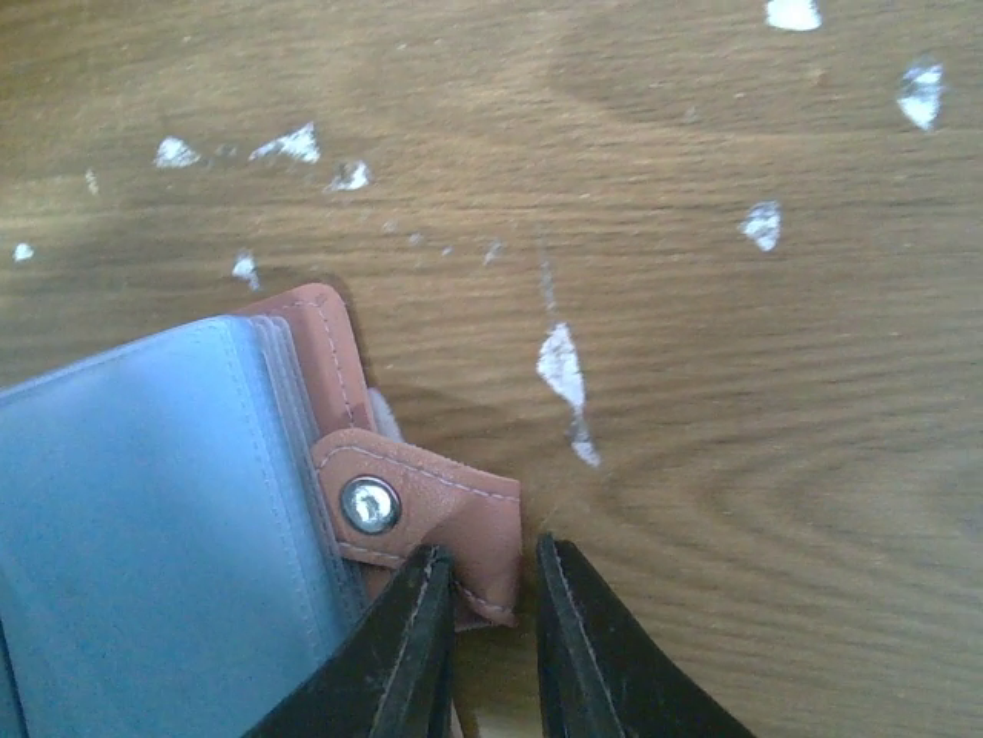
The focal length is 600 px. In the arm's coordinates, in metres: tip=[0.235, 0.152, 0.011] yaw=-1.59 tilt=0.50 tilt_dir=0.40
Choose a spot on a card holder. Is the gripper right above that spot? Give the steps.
Card holder: pixel (175, 588)
Spot straight below the gripper: (501, 571)
Error right in the picture ≈ -0.048 m
Error up in the picture ≈ 0.000 m
Picture right, in the arm's axes = (cos(yaw), sin(yaw)) = (cos(-1.59), sin(-1.59)) = (-0.019, -1.000)
Picture up, in the arm's axes = (-sin(yaw), cos(yaw)) = (1.000, -0.019)
Move = error right × picture right + error up × picture up = -0.048 × (-0.019, -1.000) + 0.000 × (1.000, -0.019) = (0.001, 0.048) m
Target = tip + move = (0.235, 0.152) + (0.001, 0.048) = (0.236, 0.200) m
Distance to move = √(0.001² + 0.048²) = 0.048 m
Lined up (within 0.02 m)? 0.048 ≥ 0.02, so no
